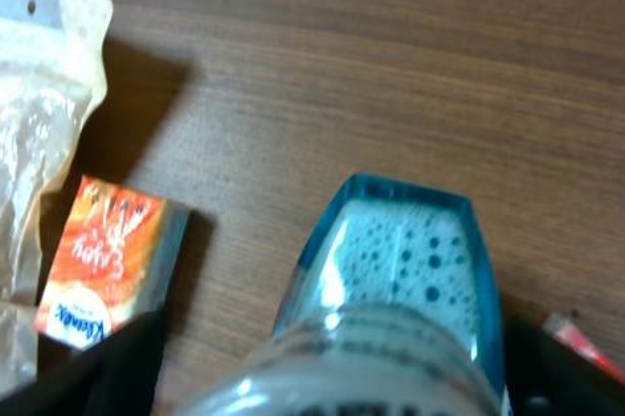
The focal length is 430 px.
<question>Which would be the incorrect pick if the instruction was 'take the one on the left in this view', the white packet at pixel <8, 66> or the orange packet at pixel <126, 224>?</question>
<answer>The orange packet.</answer>
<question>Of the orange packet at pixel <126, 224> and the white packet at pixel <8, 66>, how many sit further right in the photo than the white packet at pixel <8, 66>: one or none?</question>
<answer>One.</answer>
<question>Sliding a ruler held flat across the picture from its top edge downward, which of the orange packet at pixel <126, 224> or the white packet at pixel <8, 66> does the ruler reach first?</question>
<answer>The white packet.</answer>
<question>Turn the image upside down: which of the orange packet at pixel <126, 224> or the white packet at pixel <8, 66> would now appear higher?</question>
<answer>The orange packet.</answer>
